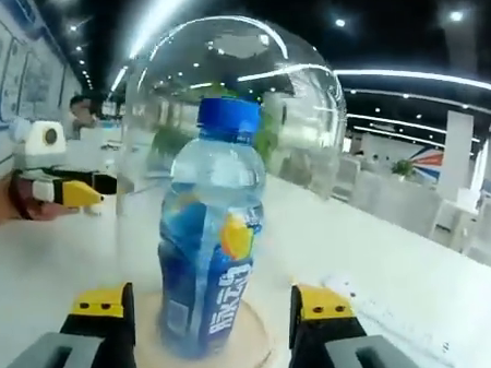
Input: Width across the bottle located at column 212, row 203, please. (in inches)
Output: About 2.4 in across.
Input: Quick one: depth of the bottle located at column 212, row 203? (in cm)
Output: 12.9 cm.
